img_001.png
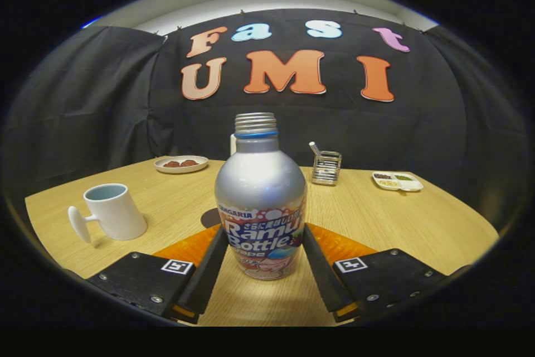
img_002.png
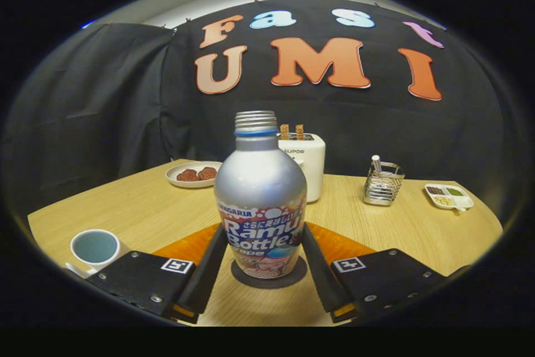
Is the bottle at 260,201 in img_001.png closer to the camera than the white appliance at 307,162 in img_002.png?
yes
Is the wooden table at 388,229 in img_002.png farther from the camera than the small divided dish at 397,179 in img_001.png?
no
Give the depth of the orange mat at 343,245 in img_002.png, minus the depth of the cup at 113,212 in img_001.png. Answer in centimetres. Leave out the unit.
-8.6
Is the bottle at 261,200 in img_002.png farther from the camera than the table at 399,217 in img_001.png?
no
